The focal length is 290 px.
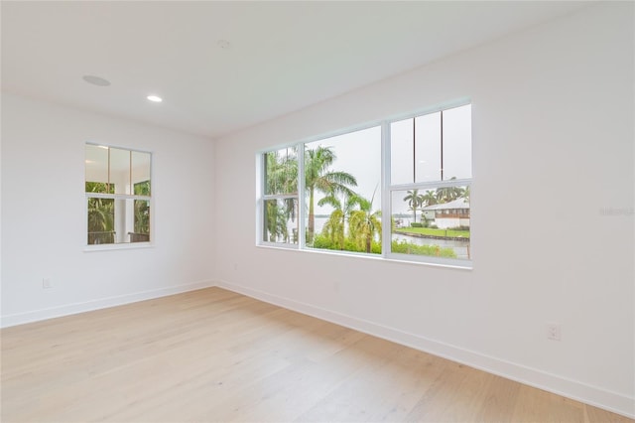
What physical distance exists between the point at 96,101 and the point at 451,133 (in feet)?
13.4

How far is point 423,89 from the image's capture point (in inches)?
108

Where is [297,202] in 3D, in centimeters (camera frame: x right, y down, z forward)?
(-29, -13, 415)

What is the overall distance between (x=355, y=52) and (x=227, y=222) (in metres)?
3.56

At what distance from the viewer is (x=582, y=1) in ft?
6.37

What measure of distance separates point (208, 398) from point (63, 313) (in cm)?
298

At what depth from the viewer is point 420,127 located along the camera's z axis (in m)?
2.97

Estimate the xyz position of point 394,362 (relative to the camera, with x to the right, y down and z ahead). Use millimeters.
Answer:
(657, 1292, 2492)

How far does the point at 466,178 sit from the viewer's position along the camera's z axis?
260 cm

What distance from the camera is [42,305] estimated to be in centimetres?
356

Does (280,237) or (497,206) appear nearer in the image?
(497,206)

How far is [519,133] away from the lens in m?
2.26

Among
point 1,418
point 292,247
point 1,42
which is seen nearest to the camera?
point 1,418

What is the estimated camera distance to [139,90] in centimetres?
325

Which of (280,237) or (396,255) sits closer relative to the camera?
(396,255)

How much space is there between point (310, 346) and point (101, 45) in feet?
10.4

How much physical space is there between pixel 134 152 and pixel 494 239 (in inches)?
192

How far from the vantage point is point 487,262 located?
2.38 metres

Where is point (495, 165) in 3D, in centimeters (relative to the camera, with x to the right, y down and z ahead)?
(144, -37, 237)

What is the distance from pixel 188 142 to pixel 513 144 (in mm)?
4657

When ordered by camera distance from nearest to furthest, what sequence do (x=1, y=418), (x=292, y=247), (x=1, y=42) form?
(x=1, y=418)
(x=1, y=42)
(x=292, y=247)

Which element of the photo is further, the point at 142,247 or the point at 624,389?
the point at 142,247

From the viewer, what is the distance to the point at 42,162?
357 cm
